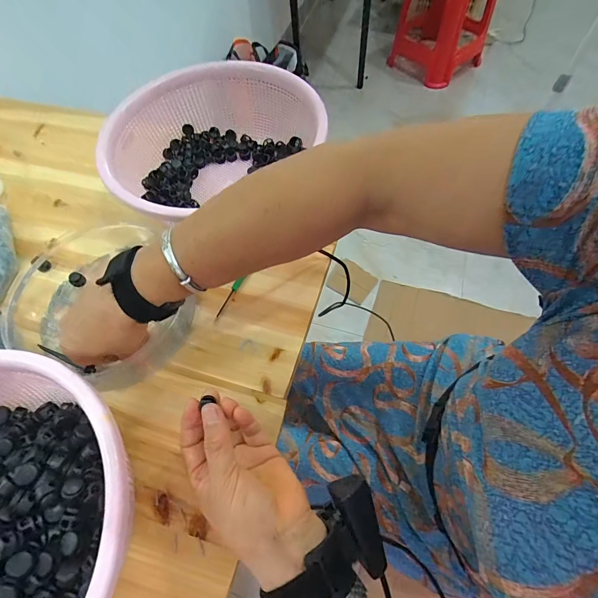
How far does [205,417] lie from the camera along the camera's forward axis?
269 millimetres

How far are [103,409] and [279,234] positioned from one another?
19.6 centimetres

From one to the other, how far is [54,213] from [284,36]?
2233mm

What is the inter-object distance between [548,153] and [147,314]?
0.944ft

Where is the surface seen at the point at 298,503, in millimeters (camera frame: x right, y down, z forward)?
(-1, 156, 259)

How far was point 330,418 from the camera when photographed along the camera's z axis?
2.084 ft

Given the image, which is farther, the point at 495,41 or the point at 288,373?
the point at 495,41

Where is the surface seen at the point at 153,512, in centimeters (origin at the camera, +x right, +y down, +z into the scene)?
(-14.0, 20.5, 32.4)

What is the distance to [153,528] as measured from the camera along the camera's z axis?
0.319 meters

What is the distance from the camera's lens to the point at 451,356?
534 mm

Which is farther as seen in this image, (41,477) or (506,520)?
(41,477)

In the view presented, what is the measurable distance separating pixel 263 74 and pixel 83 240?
34.4cm

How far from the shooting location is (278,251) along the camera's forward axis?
0.269 m

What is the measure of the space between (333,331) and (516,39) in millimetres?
1808

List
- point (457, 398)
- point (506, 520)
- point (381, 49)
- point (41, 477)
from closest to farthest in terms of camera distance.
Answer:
point (506, 520), point (41, 477), point (457, 398), point (381, 49)

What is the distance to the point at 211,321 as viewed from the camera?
409 mm

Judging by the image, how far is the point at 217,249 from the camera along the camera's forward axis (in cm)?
25.5

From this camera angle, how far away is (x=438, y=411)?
0.441m

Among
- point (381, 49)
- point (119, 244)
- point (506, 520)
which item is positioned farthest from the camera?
point (381, 49)

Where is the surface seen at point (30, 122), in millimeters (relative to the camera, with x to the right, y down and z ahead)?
(-490, -321, 615)

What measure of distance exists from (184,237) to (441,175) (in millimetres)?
192

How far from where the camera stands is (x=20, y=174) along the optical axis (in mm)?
554

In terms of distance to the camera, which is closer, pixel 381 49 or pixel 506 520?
pixel 506 520
